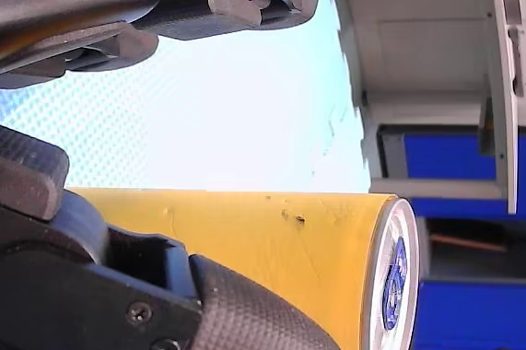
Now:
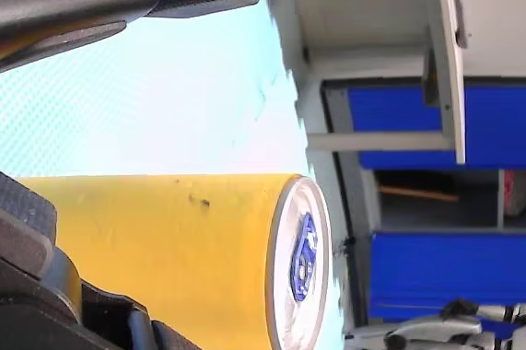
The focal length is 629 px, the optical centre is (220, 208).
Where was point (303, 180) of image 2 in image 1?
[398, 204]
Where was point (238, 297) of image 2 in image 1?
[331, 321]
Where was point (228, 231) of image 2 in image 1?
[325, 250]
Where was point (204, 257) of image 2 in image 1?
[298, 276]
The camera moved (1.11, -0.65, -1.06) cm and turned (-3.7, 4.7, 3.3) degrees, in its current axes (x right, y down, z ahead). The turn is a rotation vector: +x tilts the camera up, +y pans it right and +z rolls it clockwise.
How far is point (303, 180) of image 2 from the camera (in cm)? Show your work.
In image 1: (398, 204)
Lens distortion: too large to triangulate
Depth by eye ≈ 17.6 cm
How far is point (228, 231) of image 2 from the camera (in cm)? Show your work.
In image 1: (325, 250)
Lens distortion: small
With the camera's turn undone = (325, 250) rotated by (3.7, -4.7, -3.3) degrees = (273, 205)
Parallax in x = 273 - 228 = 45 px
Pixels from centre = 273 - 220 = 53 px
Depth = (focal length × move right - pixels from centre × move ahead) / parallax = (629 × 1.11 - 53 × (-1.06)) / 45 = (698.19 - (-56.18)) / 45 = 754.37 / 45 = 16.8 cm
